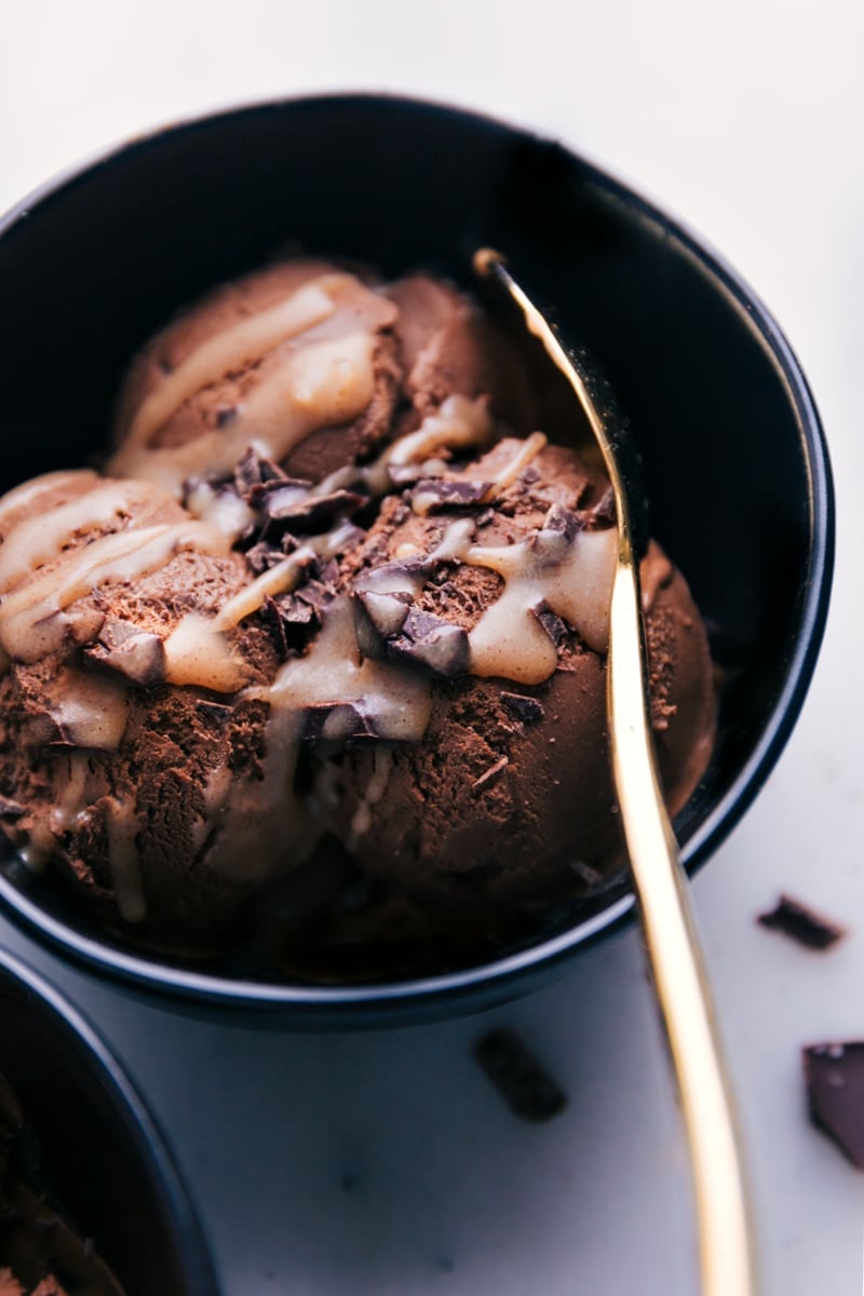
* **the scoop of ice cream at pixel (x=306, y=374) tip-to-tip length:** 6 centimeters.
